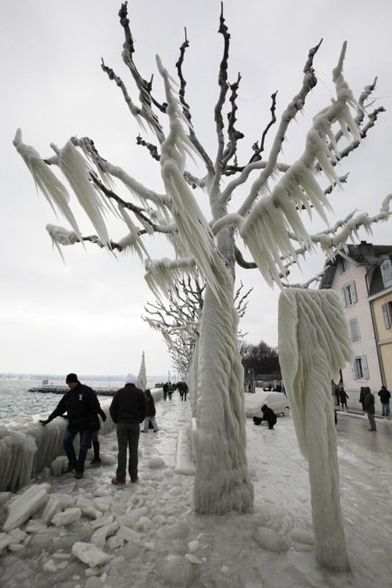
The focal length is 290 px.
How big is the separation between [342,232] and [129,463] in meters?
5.30

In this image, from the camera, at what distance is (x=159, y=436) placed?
8924mm

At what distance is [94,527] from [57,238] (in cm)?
429

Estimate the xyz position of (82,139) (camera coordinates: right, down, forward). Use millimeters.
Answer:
(-1187, -1615, 3054)

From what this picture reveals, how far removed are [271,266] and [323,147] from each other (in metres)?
1.21

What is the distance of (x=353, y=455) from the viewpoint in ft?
22.9

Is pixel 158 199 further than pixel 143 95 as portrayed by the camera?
No

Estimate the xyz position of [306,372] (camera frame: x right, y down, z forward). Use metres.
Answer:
(1.11, 0.78, 2.92)

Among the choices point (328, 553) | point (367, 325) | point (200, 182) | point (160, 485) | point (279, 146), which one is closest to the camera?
point (328, 553)

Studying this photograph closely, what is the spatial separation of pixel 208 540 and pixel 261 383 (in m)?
40.5

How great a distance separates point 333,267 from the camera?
22.2 metres

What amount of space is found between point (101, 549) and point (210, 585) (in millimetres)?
1083

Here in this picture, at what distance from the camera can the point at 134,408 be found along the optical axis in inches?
193

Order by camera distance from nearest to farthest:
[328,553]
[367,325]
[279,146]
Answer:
[328,553]
[279,146]
[367,325]

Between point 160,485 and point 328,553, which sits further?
point 160,485

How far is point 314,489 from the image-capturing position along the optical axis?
272 cm

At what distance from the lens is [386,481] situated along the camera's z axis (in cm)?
508

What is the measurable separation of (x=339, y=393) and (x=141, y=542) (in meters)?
19.8

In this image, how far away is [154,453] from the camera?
21.6 ft

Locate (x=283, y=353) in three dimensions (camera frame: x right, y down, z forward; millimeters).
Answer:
(873, 597, 2922)

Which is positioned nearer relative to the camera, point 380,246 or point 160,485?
point 160,485

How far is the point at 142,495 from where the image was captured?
4.04m

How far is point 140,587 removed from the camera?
2.24 metres
